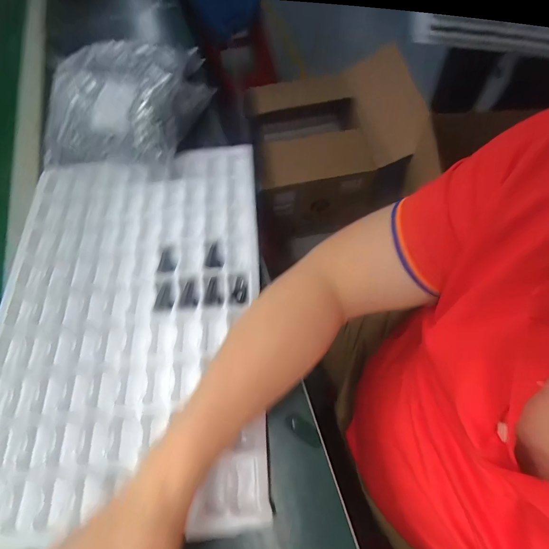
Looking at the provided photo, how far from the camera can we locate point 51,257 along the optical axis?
0.436 metres

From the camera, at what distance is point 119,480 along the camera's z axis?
31.5cm

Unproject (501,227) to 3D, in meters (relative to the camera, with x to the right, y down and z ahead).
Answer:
(0.155, -0.032, 0.223)

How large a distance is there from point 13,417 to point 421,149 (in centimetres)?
107.0

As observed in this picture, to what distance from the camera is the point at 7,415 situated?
35.5 cm

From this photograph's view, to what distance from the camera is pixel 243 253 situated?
411mm

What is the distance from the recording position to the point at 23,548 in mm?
296

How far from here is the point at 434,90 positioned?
1145mm

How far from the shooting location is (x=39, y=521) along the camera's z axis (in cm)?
30.6

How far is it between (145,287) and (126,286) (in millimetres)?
26

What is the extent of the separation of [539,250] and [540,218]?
0.067 feet

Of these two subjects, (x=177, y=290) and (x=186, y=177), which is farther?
(x=186, y=177)

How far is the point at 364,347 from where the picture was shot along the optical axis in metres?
0.528

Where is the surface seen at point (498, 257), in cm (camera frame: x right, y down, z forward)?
(15.3, -1.2, 22.3)

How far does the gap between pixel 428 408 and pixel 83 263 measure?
43.7cm

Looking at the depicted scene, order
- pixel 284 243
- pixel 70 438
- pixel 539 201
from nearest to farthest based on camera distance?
1. pixel 539 201
2. pixel 70 438
3. pixel 284 243

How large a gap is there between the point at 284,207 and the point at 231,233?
762mm

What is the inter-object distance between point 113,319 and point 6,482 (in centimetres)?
18.2

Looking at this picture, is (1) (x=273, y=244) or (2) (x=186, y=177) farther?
(1) (x=273, y=244)

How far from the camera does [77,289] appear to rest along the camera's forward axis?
1.363 feet

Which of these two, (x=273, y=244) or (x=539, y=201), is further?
(x=273, y=244)

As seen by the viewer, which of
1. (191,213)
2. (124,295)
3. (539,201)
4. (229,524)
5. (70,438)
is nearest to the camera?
(539,201)

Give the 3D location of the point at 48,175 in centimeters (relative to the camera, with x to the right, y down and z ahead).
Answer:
(-33.7, -14.7, 48.8)
